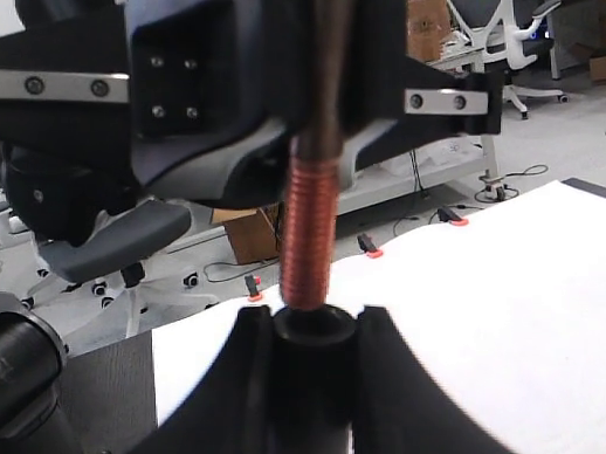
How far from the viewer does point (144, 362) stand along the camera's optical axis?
25.33 inches

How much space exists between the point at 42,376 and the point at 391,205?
2446 mm

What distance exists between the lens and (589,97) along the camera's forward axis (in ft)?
11.735

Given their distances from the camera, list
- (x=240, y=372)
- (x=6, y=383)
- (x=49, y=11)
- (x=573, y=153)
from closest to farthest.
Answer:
(x=240, y=372), (x=49, y=11), (x=6, y=383), (x=573, y=153)

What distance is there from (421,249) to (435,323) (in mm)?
165

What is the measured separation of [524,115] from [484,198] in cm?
124.6

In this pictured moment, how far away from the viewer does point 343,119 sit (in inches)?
3.31

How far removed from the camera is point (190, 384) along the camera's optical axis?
584mm

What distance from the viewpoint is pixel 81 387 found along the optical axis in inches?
24.84

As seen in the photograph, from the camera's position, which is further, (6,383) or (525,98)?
(525,98)

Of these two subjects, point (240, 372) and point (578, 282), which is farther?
point (578, 282)

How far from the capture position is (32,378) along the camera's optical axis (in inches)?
16.62

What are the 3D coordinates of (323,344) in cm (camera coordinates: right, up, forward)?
(0.4, -2.0, 10.0)

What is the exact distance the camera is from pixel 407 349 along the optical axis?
0.099 m

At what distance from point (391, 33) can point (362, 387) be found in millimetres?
56

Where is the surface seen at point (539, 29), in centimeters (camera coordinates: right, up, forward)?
(150.2, 125.0, 356.7)

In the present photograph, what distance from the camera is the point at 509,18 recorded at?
3307 mm

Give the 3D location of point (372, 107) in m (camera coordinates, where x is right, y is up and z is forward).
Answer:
(0.010, 0.017, 0.080)

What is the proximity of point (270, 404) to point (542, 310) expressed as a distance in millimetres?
509

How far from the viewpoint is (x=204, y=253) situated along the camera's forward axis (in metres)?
2.793

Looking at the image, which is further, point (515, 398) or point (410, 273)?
point (410, 273)

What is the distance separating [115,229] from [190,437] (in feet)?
7.218

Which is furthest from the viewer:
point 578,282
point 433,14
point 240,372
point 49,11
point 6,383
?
point 433,14
